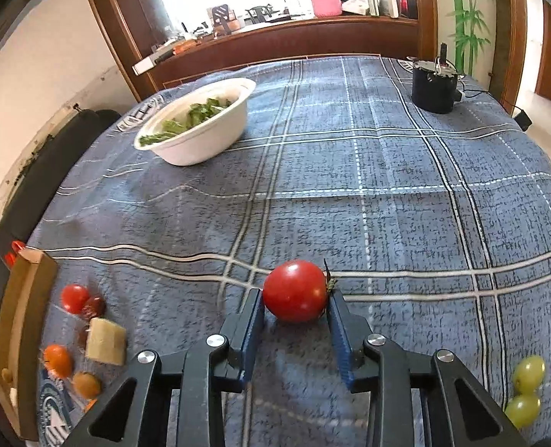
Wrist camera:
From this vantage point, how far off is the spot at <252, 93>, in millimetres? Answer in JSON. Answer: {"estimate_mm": 340}
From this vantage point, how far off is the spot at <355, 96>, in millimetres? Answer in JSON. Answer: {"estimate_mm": 261}
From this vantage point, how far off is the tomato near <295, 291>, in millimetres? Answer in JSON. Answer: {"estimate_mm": 105}
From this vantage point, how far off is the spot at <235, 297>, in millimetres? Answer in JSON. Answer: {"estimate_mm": 140}
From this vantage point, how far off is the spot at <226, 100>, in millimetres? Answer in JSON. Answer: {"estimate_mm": 244}
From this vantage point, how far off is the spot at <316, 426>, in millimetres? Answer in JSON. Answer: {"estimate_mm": 82}
